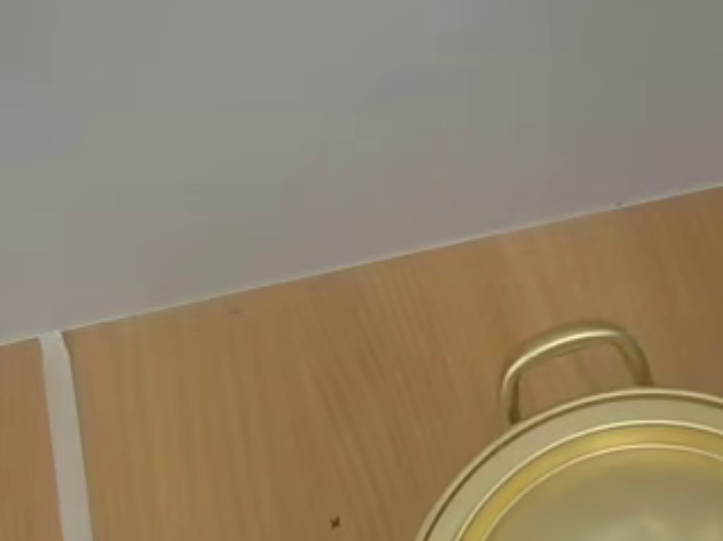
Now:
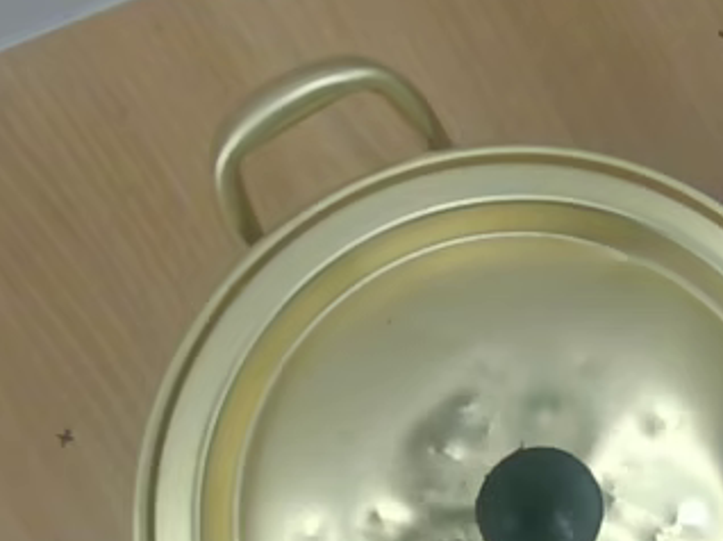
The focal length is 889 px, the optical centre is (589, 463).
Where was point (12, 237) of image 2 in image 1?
[337, 382]
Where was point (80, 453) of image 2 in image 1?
[342, 536]
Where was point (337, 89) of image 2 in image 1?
[590, 340]
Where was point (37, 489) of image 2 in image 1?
out of view
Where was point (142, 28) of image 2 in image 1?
[455, 263]
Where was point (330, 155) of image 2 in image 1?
[560, 367]
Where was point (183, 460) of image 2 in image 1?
out of view
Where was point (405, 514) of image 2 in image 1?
out of view
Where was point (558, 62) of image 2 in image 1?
out of view
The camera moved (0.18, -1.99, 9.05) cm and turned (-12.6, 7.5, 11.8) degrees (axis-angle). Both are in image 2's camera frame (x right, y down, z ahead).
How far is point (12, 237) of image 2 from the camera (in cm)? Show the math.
In image 1: (337, 382)
Lens distortion: too large to triangulate
Estimated depth ≈ 26.4 cm
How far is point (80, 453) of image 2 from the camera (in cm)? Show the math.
In image 1: (342, 536)
Lens distortion: small
Without the rotation = (342, 536) rotated by (12.6, -7.5, -11.8) degrees = (213, 404)
Disparity in x = 213 − 80 = 133 px
Pixels from centre = 213 − 589 = -376 px
Depth = (focal length × move right − pixels from centre × move ahead) ÷ disparity = (889 × 0.18 − (-376) × 9.05) ÷ 133 = (160.02 − (-3402.8)) ÷ 133 = 3562.82 ÷ 133 = 26.8 cm
